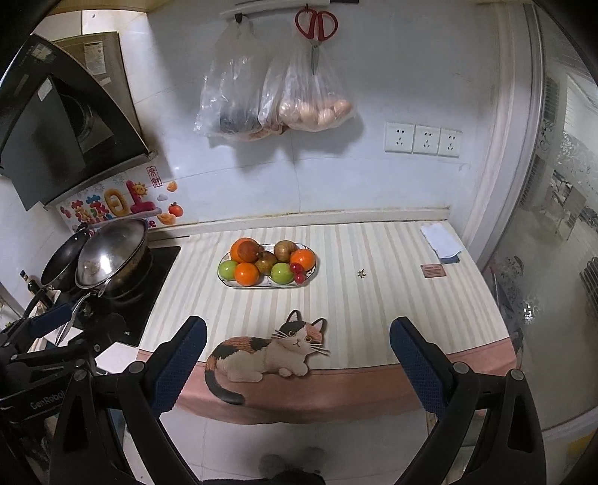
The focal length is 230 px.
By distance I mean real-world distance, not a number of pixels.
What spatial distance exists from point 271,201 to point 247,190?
8.5 centimetres

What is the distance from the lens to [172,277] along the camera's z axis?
2.199ft

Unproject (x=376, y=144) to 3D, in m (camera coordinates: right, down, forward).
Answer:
(0.225, -0.311, 0.577)

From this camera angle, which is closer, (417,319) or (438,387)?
(438,387)

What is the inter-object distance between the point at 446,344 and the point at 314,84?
66.1 cm

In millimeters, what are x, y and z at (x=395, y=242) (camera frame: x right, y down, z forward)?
(305, -34, 675)

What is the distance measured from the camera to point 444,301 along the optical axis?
1.648 feet

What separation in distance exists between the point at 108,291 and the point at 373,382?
765 millimetres

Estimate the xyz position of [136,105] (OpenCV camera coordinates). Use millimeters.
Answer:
(-481, -444, 458)

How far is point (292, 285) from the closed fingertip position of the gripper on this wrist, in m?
0.464

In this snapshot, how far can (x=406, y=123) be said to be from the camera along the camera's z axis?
0.517m

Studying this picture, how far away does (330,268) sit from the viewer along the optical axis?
632mm

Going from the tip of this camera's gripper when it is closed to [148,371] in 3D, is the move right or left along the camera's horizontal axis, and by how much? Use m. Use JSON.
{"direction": "left", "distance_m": 0.059}

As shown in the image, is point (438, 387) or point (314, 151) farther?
point (314, 151)

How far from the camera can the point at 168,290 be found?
62.8 centimetres

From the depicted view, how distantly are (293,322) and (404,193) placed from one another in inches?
21.05

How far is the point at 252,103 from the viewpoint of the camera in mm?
424

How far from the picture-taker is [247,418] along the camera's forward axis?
43.9cm

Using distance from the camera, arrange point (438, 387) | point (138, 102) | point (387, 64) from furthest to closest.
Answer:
point (138, 102), point (387, 64), point (438, 387)

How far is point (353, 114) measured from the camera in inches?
18.51

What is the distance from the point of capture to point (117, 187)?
0.661 meters

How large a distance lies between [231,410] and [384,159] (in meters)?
0.773

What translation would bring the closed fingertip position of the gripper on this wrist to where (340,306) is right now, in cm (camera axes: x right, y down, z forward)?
(10.3, 9.2, 41.1)

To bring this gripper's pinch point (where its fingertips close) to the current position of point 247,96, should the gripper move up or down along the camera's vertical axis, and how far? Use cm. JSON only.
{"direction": "up", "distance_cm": 37.7}

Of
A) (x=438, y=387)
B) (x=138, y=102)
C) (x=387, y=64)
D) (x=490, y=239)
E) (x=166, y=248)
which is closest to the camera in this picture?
(x=438, y=387)

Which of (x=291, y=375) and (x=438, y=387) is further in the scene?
(x=291, y=375)

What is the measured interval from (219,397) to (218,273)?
0.335 metres
